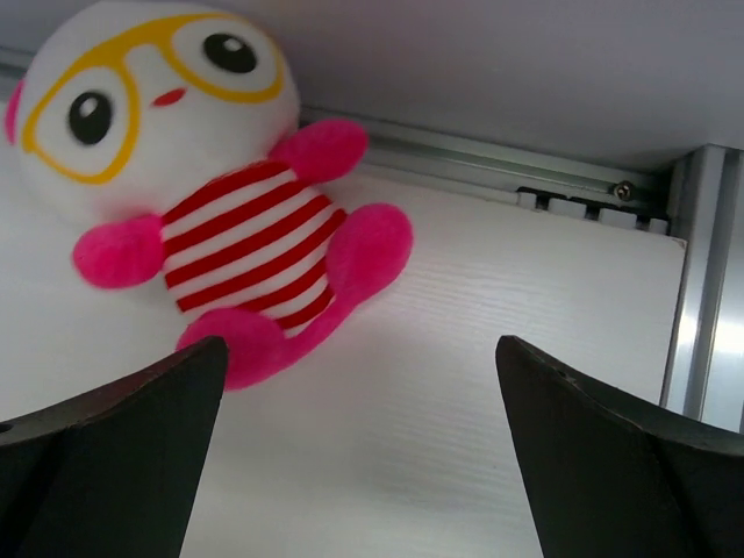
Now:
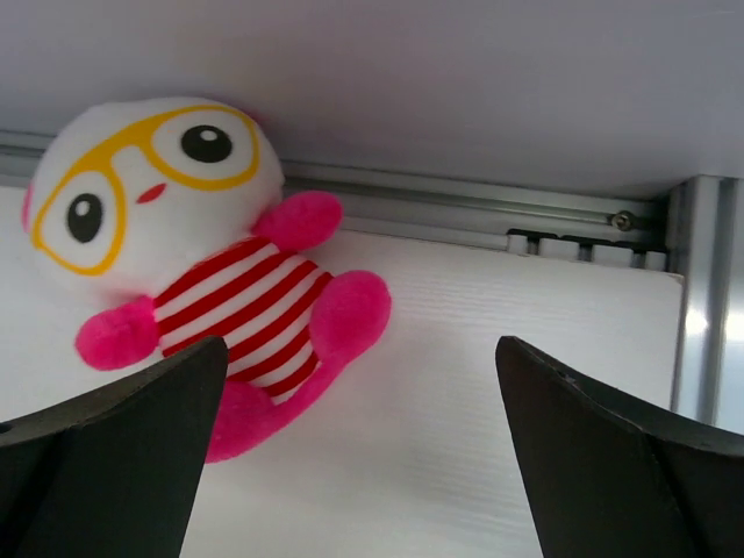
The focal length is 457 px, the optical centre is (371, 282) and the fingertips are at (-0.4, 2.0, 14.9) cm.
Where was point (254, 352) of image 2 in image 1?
[267, 281]
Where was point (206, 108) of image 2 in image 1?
[229, 18]
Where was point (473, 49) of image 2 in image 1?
out of view
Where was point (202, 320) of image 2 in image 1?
[214, 242]
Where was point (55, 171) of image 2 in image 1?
[55, 65]
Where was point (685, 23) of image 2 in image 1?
out of view
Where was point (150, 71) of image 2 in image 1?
out of view
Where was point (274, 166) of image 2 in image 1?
[293, 94]
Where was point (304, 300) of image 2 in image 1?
[320, 233]
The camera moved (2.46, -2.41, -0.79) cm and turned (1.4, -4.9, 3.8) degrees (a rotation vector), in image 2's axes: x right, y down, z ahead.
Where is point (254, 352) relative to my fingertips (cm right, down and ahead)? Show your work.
In image 1: (267, 281)
Lens distortion: small
Corrected for the turn = (267, 281) rotated by (-1.4, 4.9, -3.8) degrees = (308, 298)
Parallax in x = 308 - 254 = 54 px
Pixels from centre = 308 - 371 = -63 px
Depth = (focal length · move right - pixels from centre · move ahead) / parallax = (457 · 2.46 - (-63) · (-0.79)) / 54 = (1124.22 - 49.77) / 54 = 1074.45 / 54 = 19.9 cm
Right of the camera = (x - centre x) · depth / focal length = (254 - 371) · 19.9 / 457 = -5.1 cm
Down from the camera = (y - centre y) · depth / focal length = (352 - 282) · 19.9 / 457 = 3.0 cm
From the fingertips = (right, down, depth) - fingertips = (-5.1, 3.0, 19.9) - (-0.4, 2.0, 14.9) = (-4.7, 1.0, 5.0) cm
Would the fingertips close on that exact spot? no
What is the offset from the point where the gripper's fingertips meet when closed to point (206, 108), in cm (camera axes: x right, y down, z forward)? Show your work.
In image 1: (229, 18)
Lens distortion: small
Corrected for the turn = (229, 18) rotated by (-1.4, 4.9, -3.8) degrees = (256, 47)
Parallax in y = 47 - 108 = -61 px
Pixels from centre = 47 - 282 = -235 px
Depth = (focal length · move down - pixels from centre · move ahead) / parallax = (457 · (-2.41) - (-235) · (-0.79)) / (-61) = (-1101.37 - 185.65) / (-61) = -1287.02 / (-61) = 21.1 cm
Right of the camera = (x - centre x) · depth / focal length = (206 - 371) · 21.1 / 457 = -7.6 cm
Down from the camera = (y - centre y) · depth / focal length = (108 - 282) · 21.1 / 457 = -8.0 cm
From the fingertips = (right, down, depth) - fingertips = (-7.6, -8.0, 21.1) - (-0.4, 2.0, 14.9) = (-7.2, -10.0, 6.2) cm
Would the fingertips close on that exact spot? no
